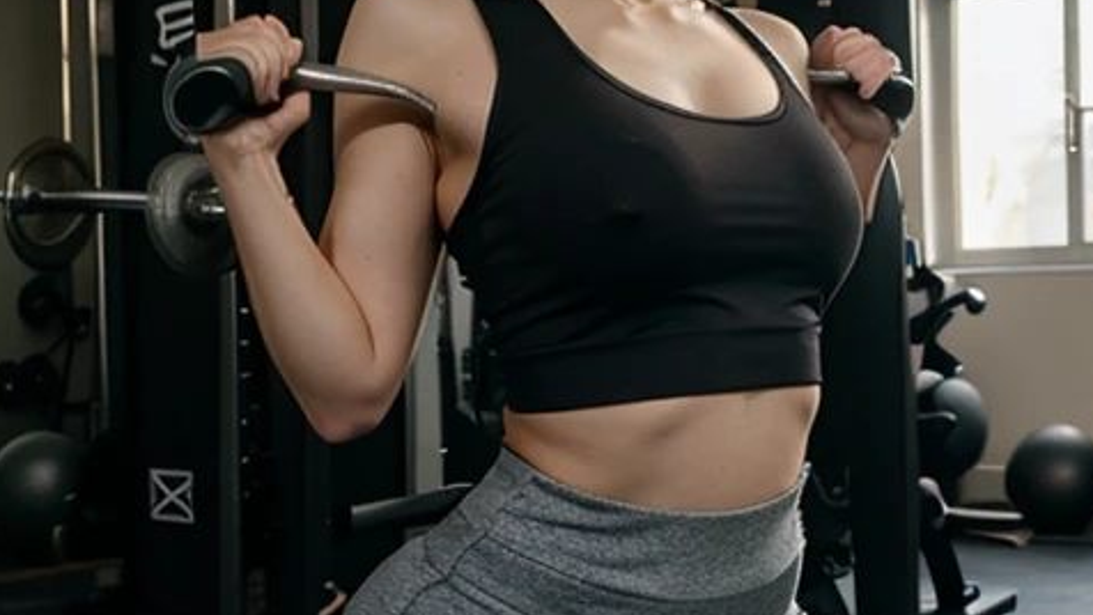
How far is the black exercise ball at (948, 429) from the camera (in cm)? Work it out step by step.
Opposite edges: (952, 375), (954, 490)
Real span: about 35.3 cm
Span in pixels = sqrt((954 - 952)^2 + (490 - 375)^2) = 115 px
Focal length: about 1660 px
Depth = focal length * real span / span in pixels = 1660 * 35.3 / 115 = 509.5 cm
